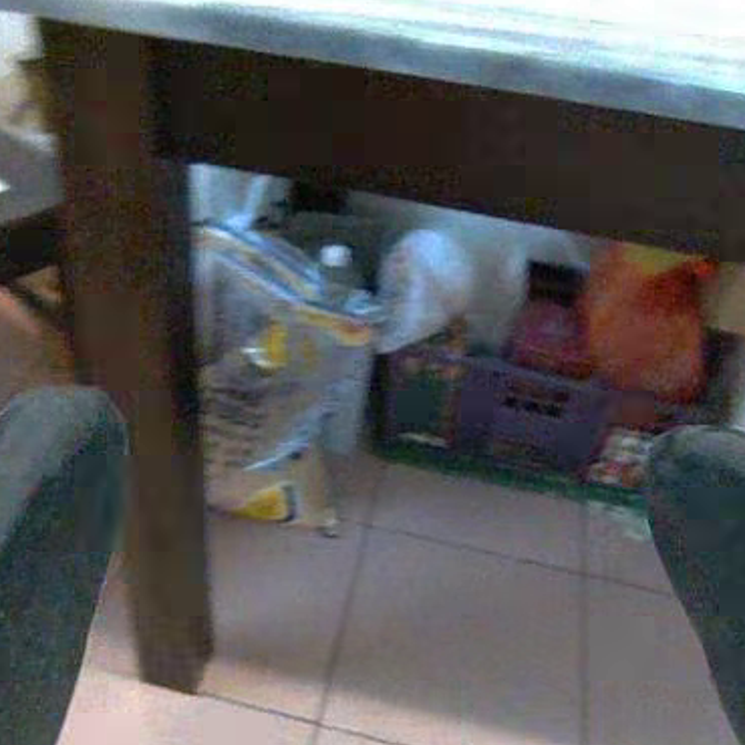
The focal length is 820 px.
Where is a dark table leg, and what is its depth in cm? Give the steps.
Pixel: (127, 280)
Edges: (81, 359), (193, 349)
Apparent size = √((193 - 81)² + (359 - 349)²) = 112 px
Physical size ≈ 7.8 cm
Distance from the camera = focal length × physical size / apparent size = 820 × 7.8 / 112 = 57.1 cm
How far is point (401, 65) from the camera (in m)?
0.368
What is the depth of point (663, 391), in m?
1.039
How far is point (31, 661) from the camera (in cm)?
7.3
